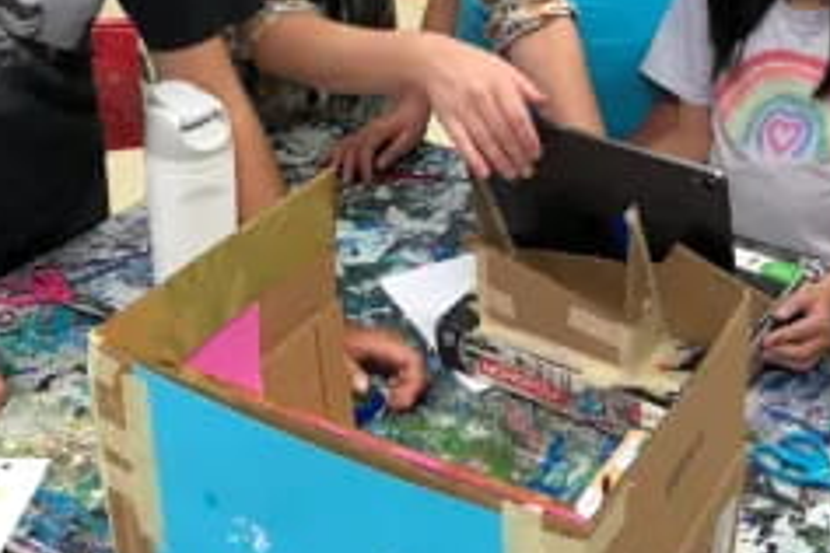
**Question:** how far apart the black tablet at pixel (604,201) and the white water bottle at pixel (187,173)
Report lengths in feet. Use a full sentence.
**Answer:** Going straight from the black tablet at pixel (604,201) to the white water bottle at pixel (187,173) covers 1.2 feet.

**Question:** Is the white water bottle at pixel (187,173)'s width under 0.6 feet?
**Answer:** yep

